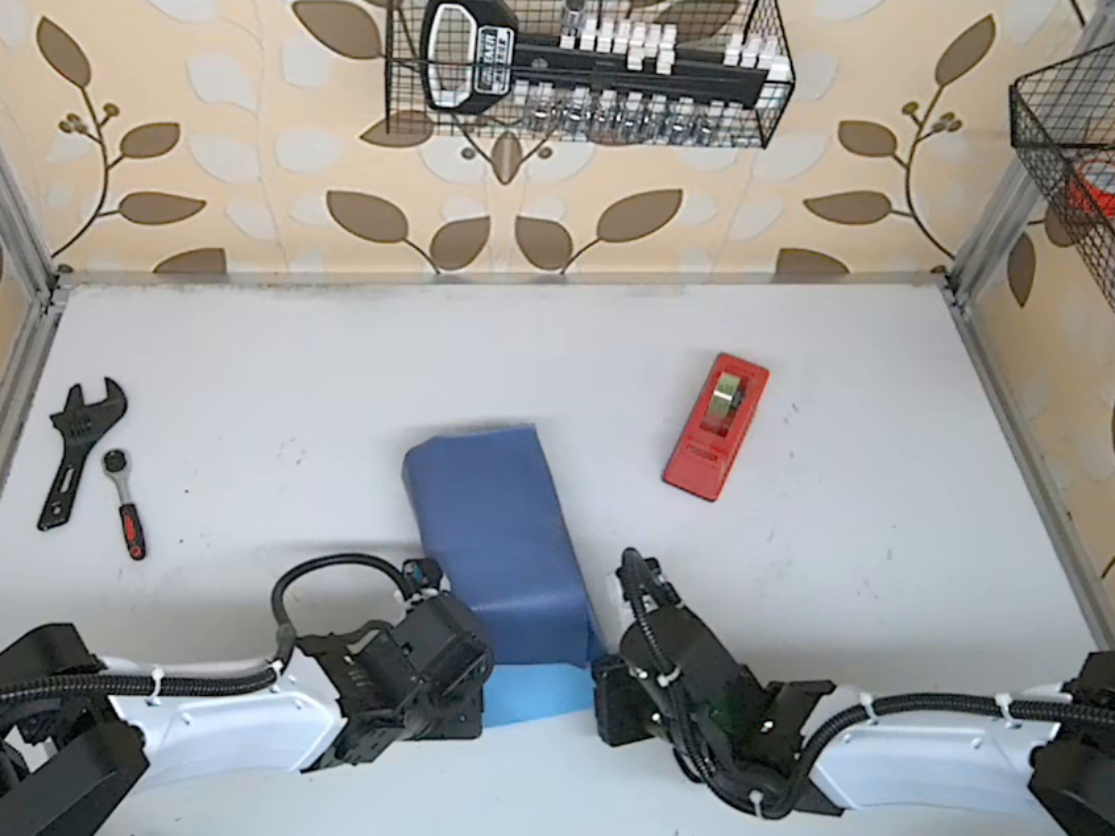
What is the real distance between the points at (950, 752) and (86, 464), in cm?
85.5
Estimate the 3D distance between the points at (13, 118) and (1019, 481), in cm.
117.0
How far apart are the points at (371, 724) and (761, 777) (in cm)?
26.4
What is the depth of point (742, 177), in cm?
114.0
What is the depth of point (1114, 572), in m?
1.005
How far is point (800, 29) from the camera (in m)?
0.990
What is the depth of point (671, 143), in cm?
90.4
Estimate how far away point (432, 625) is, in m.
0.693
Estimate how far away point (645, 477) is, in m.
1.043
